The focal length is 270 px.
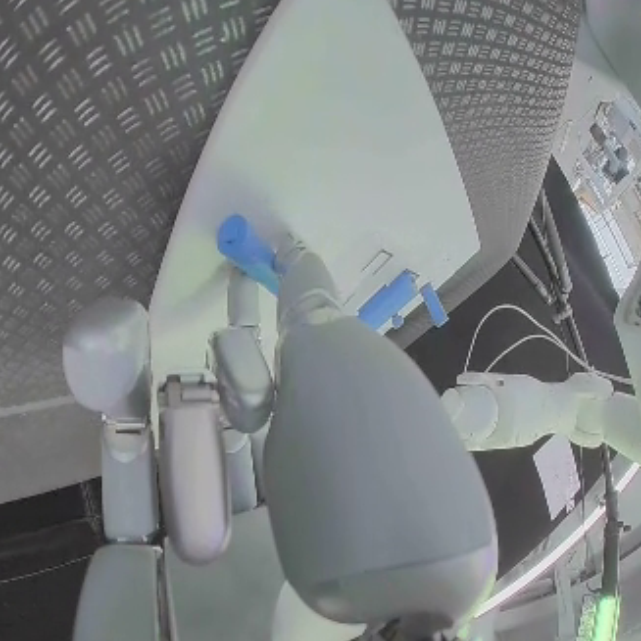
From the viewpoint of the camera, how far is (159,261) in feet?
0.323

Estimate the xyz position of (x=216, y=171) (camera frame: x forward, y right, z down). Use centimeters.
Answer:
(7.8, -3.3, -4.0)

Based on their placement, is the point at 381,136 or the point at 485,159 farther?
the point at 485,159

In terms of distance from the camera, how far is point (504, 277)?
0.687 m

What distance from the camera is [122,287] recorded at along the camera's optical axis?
94mm

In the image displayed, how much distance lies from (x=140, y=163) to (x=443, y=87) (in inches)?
5.06

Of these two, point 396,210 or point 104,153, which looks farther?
point 396,210

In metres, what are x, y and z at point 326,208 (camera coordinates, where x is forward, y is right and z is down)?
(0.122, 0.003, -0.042)

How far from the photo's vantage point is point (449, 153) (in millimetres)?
137

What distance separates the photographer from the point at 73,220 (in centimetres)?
6.2

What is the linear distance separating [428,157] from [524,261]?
74.6 centimetres

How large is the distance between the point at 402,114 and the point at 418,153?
0.029 m

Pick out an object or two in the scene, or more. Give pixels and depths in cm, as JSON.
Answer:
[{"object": "board", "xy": [332, 114], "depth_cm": 8.5}]

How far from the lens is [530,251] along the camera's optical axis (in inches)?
25.85

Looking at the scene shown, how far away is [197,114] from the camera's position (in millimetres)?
66

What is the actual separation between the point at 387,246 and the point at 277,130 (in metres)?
0.123

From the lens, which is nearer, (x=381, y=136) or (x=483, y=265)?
(x=381, y=136)

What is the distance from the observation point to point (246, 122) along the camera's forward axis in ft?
0.234
